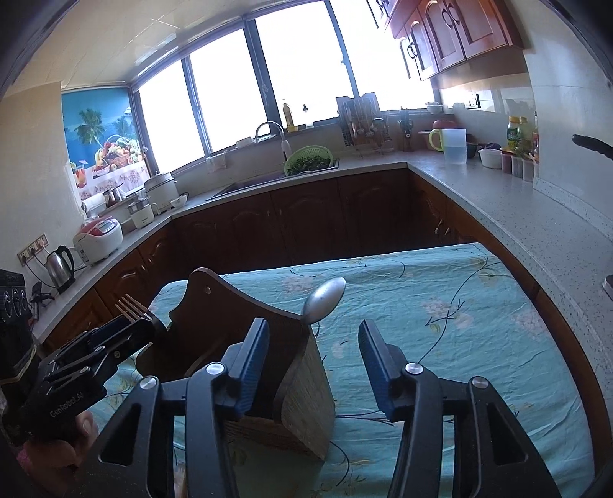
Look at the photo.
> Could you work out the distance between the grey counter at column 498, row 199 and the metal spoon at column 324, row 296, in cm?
Around 53.7 centimeters.
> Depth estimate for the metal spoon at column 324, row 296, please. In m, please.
It's about 0.130 meters away.
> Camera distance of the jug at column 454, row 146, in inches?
I'd estimate 28.6 inches.
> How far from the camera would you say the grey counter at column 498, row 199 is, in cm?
Around 40.6 centimeters.
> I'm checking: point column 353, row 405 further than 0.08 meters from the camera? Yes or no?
Yes.
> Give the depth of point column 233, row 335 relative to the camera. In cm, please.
Point column 233, row 335 sits about 15.4 centimeters away.
